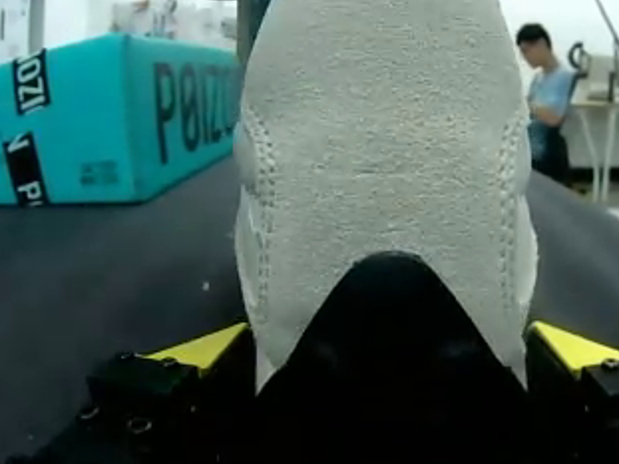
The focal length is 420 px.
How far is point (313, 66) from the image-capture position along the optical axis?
92 millimetres

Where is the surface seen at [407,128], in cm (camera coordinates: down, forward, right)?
(-2.3, 8.8, 2.1)

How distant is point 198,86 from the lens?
1.608 feet

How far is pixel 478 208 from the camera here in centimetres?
8.8

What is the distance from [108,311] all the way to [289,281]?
13.8 cm

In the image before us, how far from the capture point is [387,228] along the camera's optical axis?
0.297ft

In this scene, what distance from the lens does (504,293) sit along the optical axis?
0.090 meters

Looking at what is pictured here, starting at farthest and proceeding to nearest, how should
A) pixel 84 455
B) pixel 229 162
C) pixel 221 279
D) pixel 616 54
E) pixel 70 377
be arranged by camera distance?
1. pixel 616 54
2. pixel 229 162
3. pixel 221 279
4. pixel 70 377
5. pixel 84 455

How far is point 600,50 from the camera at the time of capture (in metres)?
2.663

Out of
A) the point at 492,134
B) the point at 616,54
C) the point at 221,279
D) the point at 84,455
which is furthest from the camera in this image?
the point at 616,54

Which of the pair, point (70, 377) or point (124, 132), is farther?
point (124, 132)

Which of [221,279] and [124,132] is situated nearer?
[221,279]

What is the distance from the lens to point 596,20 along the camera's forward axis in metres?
2.585

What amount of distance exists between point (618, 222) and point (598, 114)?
10.511 feet

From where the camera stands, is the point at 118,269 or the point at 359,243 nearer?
the point at 359,243

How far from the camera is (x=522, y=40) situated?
1.842 m

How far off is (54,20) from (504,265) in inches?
154.96

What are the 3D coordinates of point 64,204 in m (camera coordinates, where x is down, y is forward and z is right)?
(-0.021, 0.390, -0.261)

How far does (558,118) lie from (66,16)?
387.4 centimetres

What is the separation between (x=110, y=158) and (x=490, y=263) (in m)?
0.366

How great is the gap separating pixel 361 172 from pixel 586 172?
370.3 cm

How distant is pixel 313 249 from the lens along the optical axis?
3.76 inches

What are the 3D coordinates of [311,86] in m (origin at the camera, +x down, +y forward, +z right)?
(-0.033, 0.092, 0.000)
